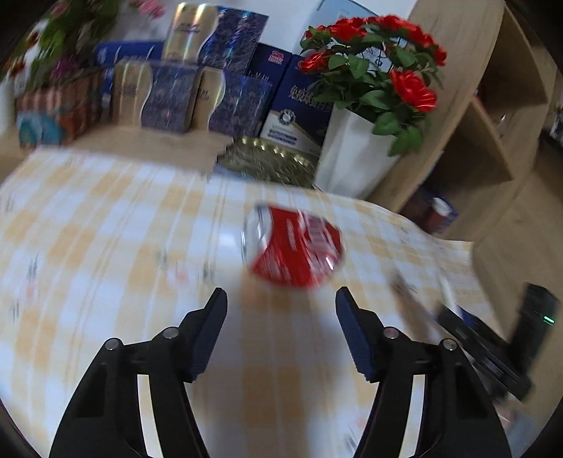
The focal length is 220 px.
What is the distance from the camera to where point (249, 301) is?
0.625 ft

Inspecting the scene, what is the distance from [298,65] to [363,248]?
0.46 metres

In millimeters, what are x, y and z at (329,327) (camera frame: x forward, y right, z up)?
(200, 49, -94)

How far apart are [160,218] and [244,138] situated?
371 mm

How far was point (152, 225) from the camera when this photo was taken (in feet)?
0.67

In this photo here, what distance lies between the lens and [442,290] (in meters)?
0.34

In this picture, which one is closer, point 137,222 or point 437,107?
point 137,222

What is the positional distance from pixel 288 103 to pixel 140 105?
0.38 metres

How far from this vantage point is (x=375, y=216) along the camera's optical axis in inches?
16.16

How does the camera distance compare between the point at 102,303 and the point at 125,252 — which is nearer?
the point at 102,303

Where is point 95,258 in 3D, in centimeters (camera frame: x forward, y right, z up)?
(14.8, -17.4, -2.2)

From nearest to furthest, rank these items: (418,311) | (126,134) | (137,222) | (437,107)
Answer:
1. (137,222)
2. (418,311)
3. (437,107)
4. (126,134)

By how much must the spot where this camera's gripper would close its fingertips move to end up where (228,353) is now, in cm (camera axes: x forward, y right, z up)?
(1.8, -4.0, -5.9)

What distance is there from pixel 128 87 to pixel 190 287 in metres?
0.49

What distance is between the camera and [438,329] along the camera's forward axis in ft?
0.84

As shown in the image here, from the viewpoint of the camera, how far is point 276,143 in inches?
22.25

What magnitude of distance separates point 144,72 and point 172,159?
0.791 ft

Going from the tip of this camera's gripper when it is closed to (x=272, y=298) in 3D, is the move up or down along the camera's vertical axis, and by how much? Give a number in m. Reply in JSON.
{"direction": "down", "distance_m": 0.027}

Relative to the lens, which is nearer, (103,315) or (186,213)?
(103,315)

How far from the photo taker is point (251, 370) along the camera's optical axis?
145mm

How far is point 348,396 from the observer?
0.15 m

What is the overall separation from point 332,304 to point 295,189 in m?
0.21

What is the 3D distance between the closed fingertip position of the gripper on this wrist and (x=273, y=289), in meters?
0.08

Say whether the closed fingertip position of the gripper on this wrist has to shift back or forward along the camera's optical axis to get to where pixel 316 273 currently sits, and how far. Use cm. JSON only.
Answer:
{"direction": "forward", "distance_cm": 7.5}

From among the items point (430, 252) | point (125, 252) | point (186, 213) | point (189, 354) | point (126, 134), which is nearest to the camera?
point (189, 354)

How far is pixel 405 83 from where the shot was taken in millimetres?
208

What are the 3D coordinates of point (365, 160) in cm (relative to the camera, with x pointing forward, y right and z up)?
(36.5, 16.0, 13.8)
